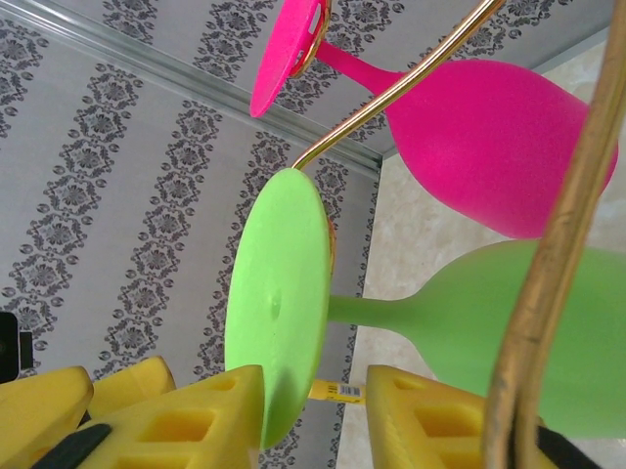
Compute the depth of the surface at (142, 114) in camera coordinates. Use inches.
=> 24.2 in.
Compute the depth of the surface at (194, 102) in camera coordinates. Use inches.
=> 25.9 in.
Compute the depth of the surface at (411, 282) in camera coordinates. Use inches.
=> 22.3 in.
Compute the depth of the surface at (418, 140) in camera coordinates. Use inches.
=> 7.4 in.
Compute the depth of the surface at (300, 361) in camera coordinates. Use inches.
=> 3.1 in.
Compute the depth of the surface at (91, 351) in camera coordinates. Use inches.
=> 21.1 in.
